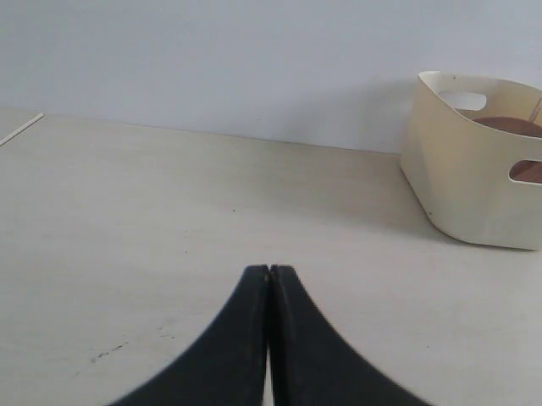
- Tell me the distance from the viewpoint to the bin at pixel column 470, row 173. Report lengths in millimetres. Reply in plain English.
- From the viewpoint of this photo, the bin at pixel column 470, row 173 is 450 mm away.
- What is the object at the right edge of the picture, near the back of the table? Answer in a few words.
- A cream bin with cut-out handles
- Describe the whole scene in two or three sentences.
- A pale, lightly marked tabletop stretches back to a plain, light grey-blue wall. A cream container with cut-out handles and something reddish-brown inside stands at the right, partly cut off by the frame. Two dark gripper fingers poke in from the bottom centre, and the rest of the surface is mostly empty.
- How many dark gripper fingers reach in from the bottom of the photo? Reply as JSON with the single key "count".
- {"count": 2}
